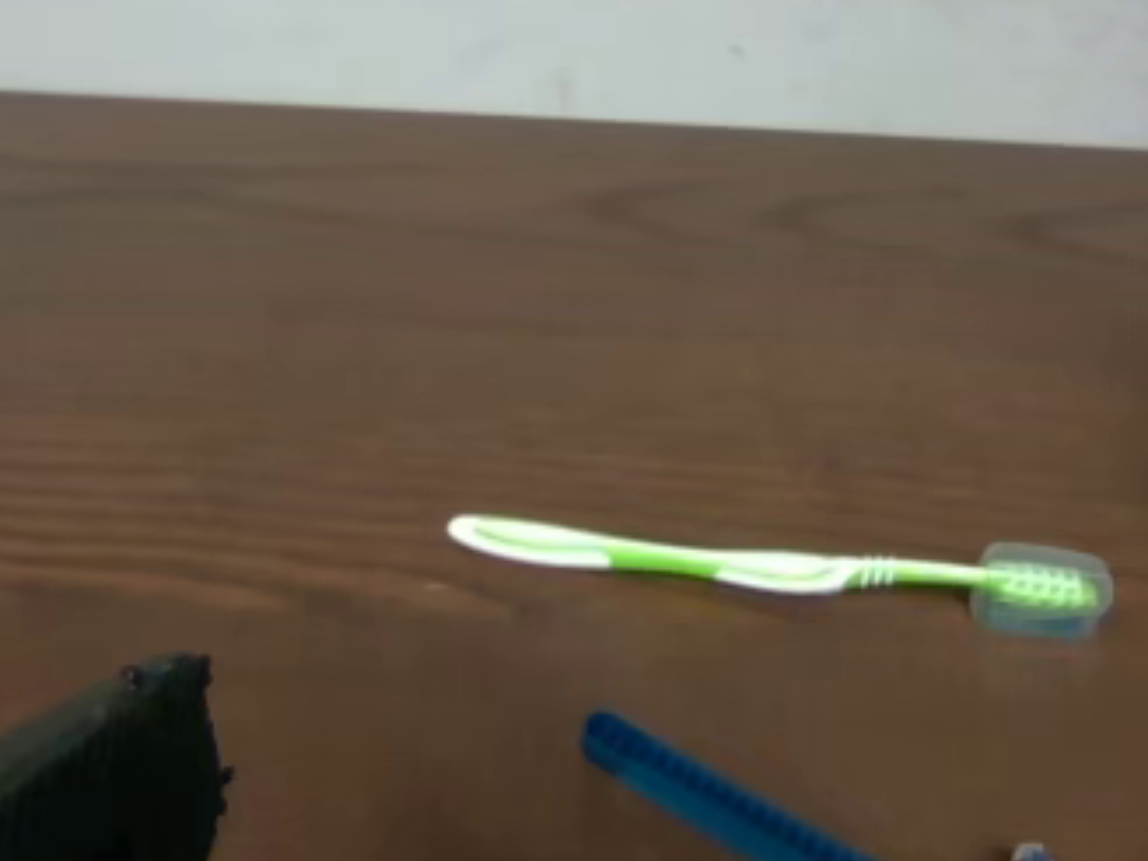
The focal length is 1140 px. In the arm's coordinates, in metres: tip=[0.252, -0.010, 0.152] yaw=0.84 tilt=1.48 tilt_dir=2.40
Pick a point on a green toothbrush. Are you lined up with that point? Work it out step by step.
Green toothbrush: pixel (1044, 593)
Spot straight below the gripper: below the picture
Gap right in the picture ≈ 0.100 m
Gap up in the picture ≈ 0.165 m
Picture right, in the arm's axes = (cos(yaw), sin(yaw)) = (cos(0.84), sin(0.84)) = (0.667, 0.745)
Picture up, in the arm's axes = (-sin(yaw), cos(yaw)) = (-0.745, 0.667)
Move = gap right · picture right + gap up · picture up = 0.100 · (0.667, 0.745) + 0.165 · (-0.745, 0.667) = (-0.056, 0.185) m
Target = tip + move = (0.252, -0.010) + (-0.056, 0.185) = (0.196, 0.175) m
Distance to move = √((-0.056)² + 0.185²) = 0.193 m
Lined up (within 0.02 m)? 0.193 ≥ 0.02, so no
